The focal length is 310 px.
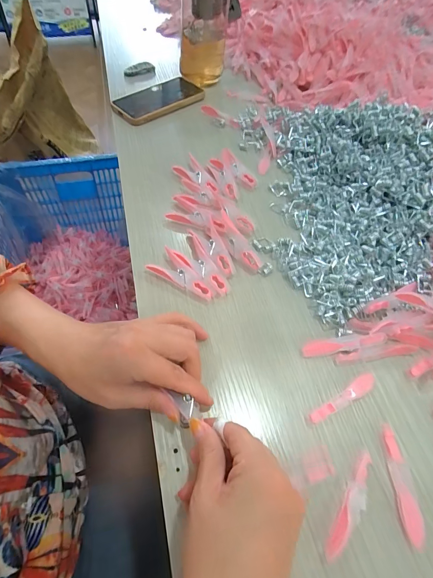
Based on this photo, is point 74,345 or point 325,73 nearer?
point 74,345

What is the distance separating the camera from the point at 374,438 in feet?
0.911

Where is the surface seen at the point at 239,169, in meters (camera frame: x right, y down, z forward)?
(0.030, -0.167, 0.443)

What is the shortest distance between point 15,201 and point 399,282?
1.031 metres

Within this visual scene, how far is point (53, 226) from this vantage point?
3.657 feet

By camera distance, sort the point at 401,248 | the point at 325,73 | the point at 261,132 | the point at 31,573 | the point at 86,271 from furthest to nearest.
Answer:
1. the point at 86,271
2. the point at 325,73
3. the point at 261,132
4. the point at 401,248
5. the point at 31,573

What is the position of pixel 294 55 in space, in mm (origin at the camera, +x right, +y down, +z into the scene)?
(143, -436, 600)

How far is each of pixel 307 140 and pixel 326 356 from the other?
324 mm

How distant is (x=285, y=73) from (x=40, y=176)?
78.0 cm

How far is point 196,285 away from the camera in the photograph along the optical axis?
0.332 m

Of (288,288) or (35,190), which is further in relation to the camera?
(35,190)

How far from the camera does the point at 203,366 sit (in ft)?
0.957

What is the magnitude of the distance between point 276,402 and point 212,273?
143 millimetres

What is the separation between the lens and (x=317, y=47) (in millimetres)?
596

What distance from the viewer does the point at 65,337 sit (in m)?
0.259

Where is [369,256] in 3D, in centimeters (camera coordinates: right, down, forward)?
(17.0, -3.6, 37.1)

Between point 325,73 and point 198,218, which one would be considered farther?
point 325,73

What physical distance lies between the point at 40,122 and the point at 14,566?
130.6 cm

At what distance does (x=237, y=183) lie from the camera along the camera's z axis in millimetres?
436

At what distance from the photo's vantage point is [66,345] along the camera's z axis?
25.3 cm

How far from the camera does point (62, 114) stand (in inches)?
49.52

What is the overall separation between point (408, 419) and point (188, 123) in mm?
496

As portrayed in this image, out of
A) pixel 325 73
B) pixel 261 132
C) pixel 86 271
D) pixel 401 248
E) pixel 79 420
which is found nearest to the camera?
pixel 401 248
